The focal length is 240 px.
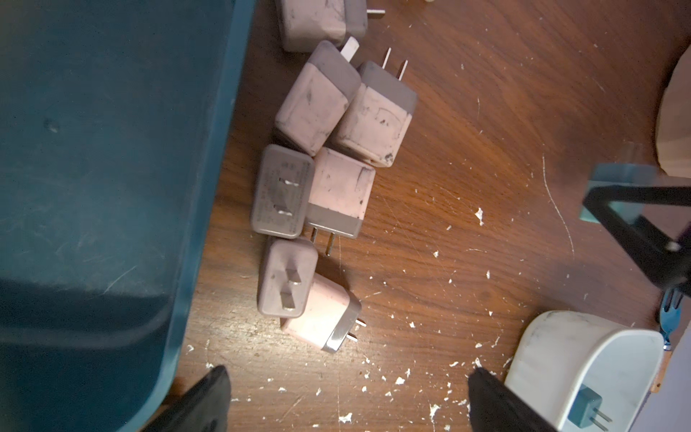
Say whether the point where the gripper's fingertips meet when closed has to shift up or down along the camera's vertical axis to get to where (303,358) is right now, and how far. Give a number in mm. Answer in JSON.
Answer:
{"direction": "down", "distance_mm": 50}

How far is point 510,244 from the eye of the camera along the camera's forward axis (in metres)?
0.252

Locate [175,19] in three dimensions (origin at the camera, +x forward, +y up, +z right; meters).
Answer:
(0.125, 0.099, -0.088)

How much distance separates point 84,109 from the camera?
0.396ft

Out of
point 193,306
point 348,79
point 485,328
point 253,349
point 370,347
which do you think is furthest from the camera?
point 485,328

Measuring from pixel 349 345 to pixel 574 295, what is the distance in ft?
1.021

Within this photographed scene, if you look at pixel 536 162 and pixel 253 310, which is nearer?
pixel 253 310

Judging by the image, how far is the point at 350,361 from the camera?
215 mm

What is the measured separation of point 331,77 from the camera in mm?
118

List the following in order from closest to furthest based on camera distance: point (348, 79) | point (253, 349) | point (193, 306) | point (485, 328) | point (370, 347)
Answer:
point (348, 79), point (193, 306), point (253, 349), point (370, 347), point (485, 328)

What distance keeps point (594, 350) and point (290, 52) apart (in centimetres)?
34.1

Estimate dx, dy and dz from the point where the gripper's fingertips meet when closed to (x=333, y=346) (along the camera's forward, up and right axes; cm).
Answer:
(7.7, -3.0, -0.8)

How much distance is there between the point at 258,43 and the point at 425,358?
284 mm

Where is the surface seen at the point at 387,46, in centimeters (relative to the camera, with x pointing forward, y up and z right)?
(16.2, 11.2, 2.8)

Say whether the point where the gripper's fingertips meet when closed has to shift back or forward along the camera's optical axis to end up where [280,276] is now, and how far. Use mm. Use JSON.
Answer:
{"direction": "forward", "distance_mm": 33}

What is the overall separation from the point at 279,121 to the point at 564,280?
37.2 cm

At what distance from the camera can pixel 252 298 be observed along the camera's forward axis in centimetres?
17.0

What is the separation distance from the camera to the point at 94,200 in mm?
129

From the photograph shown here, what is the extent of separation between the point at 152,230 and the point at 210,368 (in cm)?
9.9

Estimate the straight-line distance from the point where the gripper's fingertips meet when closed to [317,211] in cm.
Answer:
7.8

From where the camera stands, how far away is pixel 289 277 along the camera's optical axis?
0.127 meters

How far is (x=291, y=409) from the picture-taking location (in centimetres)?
20.4

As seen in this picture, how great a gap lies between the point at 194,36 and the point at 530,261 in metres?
0.346

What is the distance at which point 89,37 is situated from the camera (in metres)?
0.116

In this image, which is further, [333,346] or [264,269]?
[333,346]

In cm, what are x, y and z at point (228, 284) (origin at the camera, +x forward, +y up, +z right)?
(16.3, -3.7, -7.9)

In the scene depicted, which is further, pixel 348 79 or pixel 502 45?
pixel 502 45
